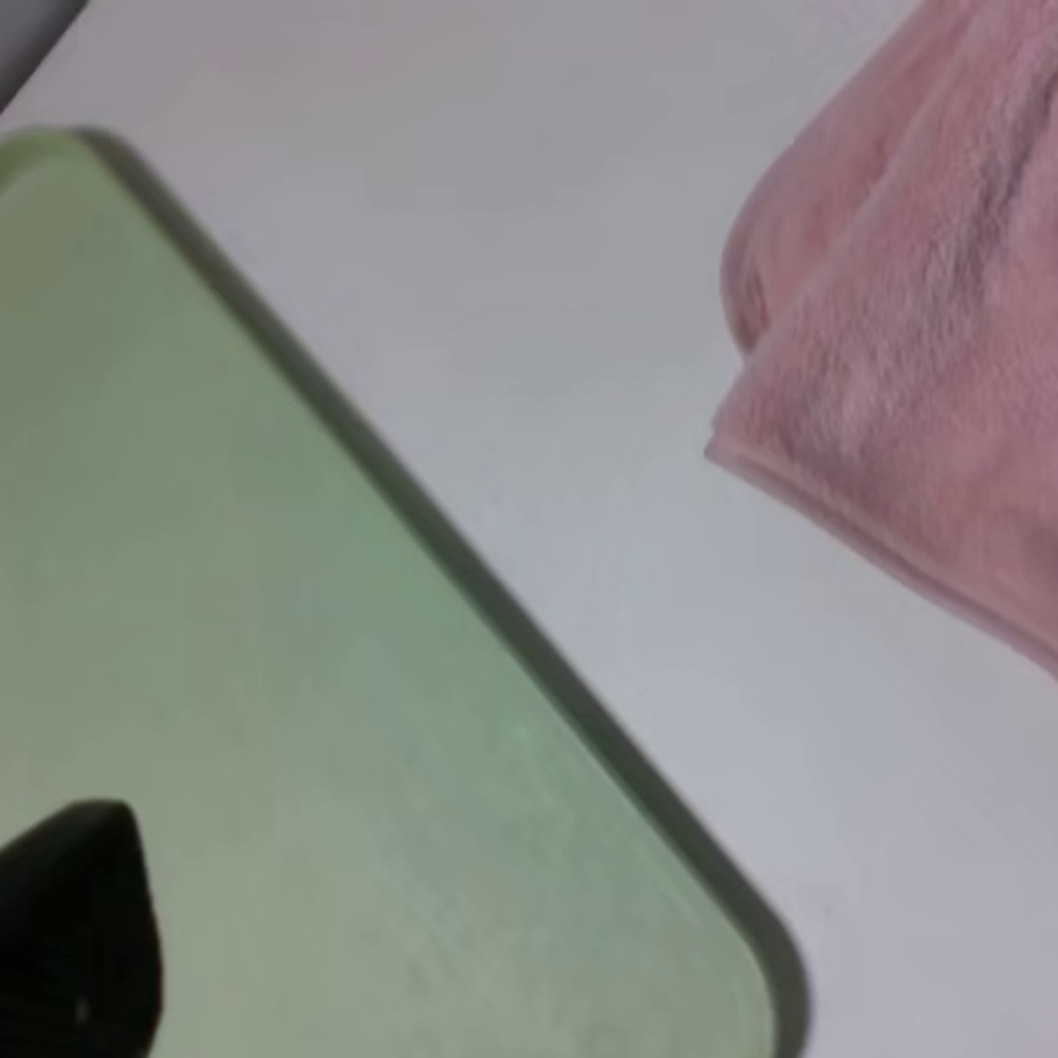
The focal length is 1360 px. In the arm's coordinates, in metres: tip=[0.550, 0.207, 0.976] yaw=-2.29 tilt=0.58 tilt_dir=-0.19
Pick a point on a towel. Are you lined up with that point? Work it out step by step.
Towel: pixel (1047, 283)
Spot straight below the gripper: (964, 745)
Gap right in the image ≈ 0.025 m
Gap up in the image ≈ 0.111 m
Image right, in the arm's axes = (cos(yaw), sin(yaw)) = (cos(-2.29), sin(-2.29)) = (-0.659, -0.752)
Image up, in the arm's axes = (-sin(yaw), cos(yaw)) = (0.752, -0.659)
Move = gap right * image right + gap up * image up = 0.025 * (-0.659, -0.752) + 0.111 * (0.752, -0.659) = (0.067, -0.092) m
Goal = tip + move = (0.550, 0.207) + (0.067, -0.092) = (0.617, 0.115) m
Distance to move = sqrt(0.067^2 + (-0.092)^2) = 0.114 m
Lined up (within 0.02 m)? 0.114 >= 0.02, so no
